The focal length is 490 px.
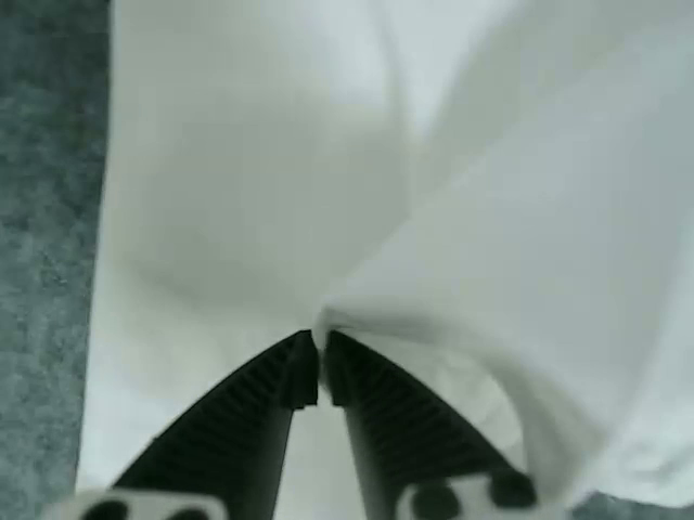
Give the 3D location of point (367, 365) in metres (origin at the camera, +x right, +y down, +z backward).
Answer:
(0.008, 0.028, -0.124)

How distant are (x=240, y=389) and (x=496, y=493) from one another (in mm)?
59

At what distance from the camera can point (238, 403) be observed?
0.360 ft

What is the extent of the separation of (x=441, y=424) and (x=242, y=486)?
0.135ft

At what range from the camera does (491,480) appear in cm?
8.2

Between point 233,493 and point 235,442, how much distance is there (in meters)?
0.013

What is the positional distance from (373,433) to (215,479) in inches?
1.28

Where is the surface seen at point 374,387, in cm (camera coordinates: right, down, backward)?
(0.9, 3.1, -11.6)

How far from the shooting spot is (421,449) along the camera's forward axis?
0.096 metres

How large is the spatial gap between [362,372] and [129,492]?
5.9cm

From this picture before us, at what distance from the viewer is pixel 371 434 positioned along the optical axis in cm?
10.2

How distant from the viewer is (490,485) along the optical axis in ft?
0.265

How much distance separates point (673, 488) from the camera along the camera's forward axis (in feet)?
0.502

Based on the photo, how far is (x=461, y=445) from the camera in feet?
0.312

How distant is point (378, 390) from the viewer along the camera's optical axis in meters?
0.115

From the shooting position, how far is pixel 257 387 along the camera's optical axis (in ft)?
0.379

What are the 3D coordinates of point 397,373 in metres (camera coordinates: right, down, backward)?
(0.015, 0.029, -0.120)
